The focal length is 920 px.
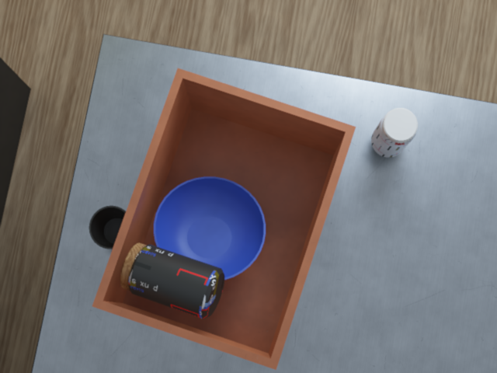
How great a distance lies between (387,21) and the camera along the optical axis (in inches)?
94.92

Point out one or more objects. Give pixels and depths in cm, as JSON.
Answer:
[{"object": "cup", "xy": [106, 225], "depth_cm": 165.5}]

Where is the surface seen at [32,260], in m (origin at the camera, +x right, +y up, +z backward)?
(-0.547, -0.188, -2.327)

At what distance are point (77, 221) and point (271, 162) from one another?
1.204ft

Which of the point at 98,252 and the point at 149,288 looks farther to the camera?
the point at 98,252

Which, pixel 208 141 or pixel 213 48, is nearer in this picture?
pixel 208 141

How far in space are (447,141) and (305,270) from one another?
1.406 ft

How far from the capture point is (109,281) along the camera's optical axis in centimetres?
142.6

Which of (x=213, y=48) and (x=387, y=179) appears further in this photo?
(x=213, y=48)

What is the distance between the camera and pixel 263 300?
1.636 m

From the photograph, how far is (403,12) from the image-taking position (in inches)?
95.04

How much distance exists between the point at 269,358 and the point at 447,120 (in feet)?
1.893

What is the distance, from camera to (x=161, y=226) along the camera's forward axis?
1.556m

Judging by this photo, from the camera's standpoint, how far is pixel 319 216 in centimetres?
143.8

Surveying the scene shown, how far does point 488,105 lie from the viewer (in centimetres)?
168.7

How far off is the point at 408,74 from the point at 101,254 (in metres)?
1.085

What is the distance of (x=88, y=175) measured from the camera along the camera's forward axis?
1672 millimetres

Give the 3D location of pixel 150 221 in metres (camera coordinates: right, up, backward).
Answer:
(-0.175, -0.062, -1.639)
